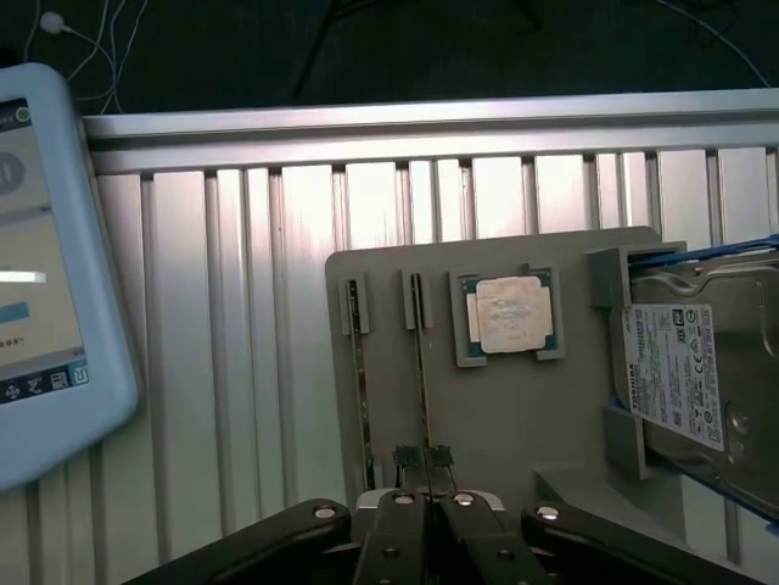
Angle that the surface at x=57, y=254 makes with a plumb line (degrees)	85
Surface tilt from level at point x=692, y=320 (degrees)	89
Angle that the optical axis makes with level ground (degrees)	88
